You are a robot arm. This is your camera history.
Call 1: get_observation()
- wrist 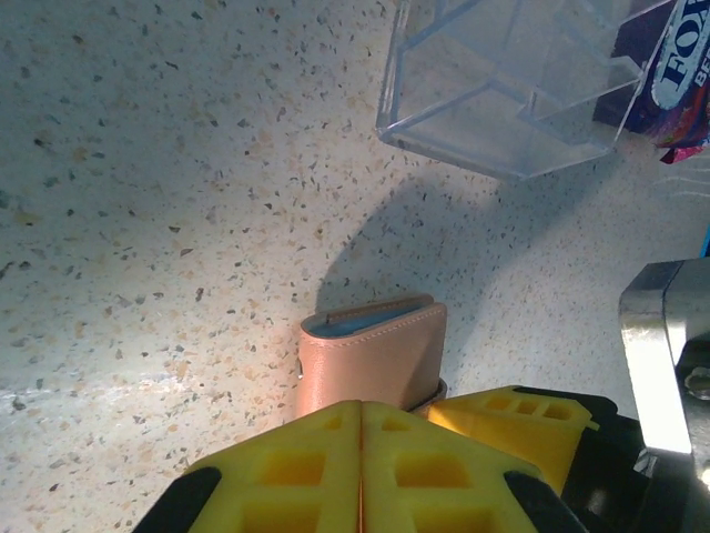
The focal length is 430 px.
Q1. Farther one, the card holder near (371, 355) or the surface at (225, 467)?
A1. the card holder near (371, 355)

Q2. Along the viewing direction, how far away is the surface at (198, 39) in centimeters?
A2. around 11.7cm

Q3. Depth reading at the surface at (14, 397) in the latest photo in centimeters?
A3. around 10.8cm

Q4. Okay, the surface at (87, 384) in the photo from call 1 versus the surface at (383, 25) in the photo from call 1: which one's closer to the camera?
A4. the surface at (87, 384) in the photo from call 1

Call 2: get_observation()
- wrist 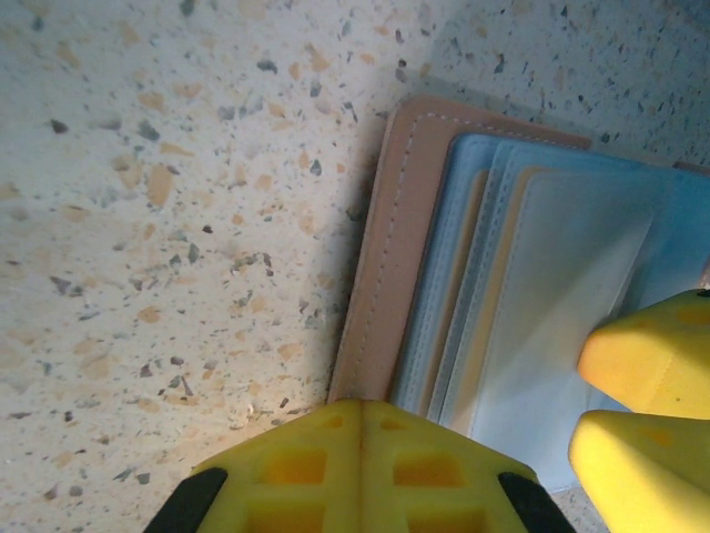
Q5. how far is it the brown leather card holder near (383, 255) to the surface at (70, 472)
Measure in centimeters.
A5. around 6.2cm

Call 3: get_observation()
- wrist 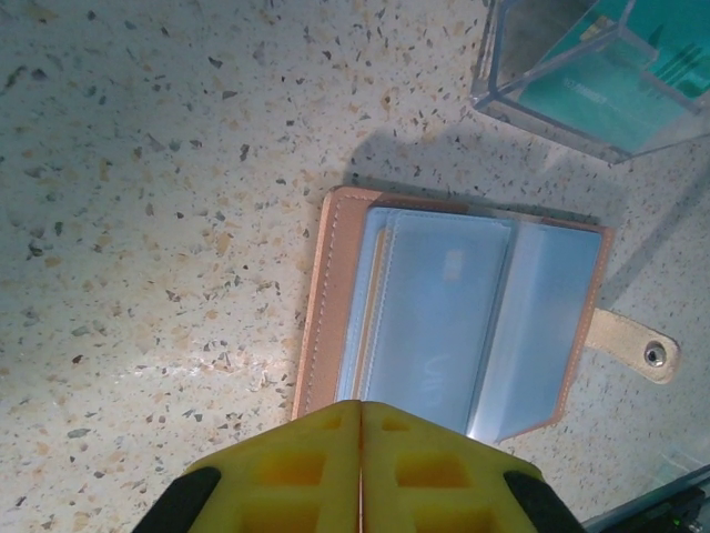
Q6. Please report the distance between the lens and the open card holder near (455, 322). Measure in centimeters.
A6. around 15.4cm

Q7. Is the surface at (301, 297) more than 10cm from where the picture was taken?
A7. yes

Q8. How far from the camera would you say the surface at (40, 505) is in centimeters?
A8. around 10.7cm

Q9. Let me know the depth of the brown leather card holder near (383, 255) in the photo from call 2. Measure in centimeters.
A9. around 8.0cm

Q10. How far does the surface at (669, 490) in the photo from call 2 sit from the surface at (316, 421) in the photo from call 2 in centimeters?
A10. around 6.3cm

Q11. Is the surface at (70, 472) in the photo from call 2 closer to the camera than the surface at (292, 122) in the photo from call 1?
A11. yes

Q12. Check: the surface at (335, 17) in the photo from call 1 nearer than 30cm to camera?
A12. yes

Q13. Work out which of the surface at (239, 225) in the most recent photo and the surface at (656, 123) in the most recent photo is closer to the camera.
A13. the surface at (239, 225) in the most recent photo

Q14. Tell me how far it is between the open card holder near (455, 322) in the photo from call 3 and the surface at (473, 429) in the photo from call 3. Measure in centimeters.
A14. around 5.4cm

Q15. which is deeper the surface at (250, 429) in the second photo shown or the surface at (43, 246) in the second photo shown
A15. the surface at (250, 429) in the second photo shown

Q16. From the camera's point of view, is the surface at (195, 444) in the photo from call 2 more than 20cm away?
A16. no

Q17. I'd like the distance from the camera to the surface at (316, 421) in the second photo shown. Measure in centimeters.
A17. around 8.0cm

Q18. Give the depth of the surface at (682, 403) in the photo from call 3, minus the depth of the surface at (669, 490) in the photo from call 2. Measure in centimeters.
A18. 27.3cm

